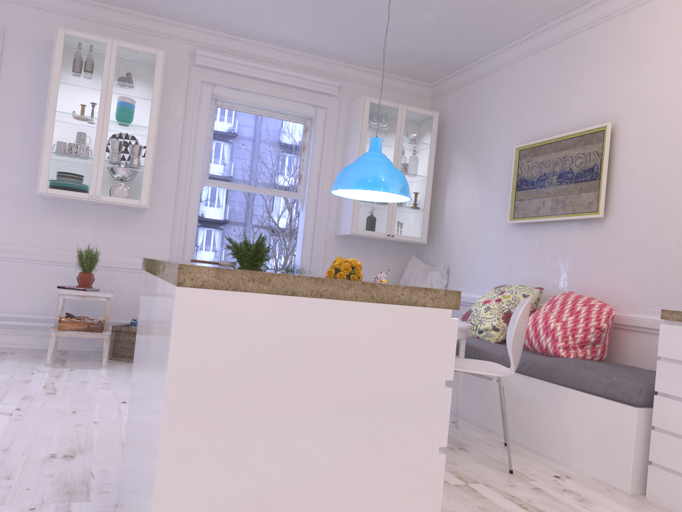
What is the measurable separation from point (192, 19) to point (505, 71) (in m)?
2.75

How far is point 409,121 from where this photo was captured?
18.7ft

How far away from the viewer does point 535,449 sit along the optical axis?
3.24 metres

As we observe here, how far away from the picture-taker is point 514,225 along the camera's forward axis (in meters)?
4.78

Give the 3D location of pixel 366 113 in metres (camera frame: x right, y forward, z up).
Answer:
(0.24, 5.54, 1.34)

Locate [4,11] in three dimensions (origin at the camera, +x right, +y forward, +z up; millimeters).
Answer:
(-2721, 4774, 1978)

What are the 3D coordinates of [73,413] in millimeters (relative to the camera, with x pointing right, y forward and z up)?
(-1389, 3068, -815)

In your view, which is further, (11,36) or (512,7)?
(11,36)

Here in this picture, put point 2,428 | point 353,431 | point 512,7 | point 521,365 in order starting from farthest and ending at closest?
1. point 512,7
2. point 521,365
3. point 2,428
4. point 353,431

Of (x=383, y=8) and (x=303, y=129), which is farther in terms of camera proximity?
(x=303, y=129)

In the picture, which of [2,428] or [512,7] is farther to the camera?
[512,7]

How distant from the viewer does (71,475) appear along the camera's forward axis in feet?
7.31

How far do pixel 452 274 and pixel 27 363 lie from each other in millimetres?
3591

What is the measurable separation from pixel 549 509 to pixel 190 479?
1.76m

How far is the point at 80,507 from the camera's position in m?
1.96

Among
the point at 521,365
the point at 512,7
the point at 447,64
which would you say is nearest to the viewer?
the point at 521,365

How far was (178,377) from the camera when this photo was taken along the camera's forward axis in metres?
1.16

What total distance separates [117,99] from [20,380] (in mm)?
2294

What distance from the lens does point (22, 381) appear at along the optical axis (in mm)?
3646

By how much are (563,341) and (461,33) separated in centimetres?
273

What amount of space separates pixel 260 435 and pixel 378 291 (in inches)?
15.6

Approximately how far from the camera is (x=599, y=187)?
3.91m

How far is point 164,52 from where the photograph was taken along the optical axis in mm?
4870
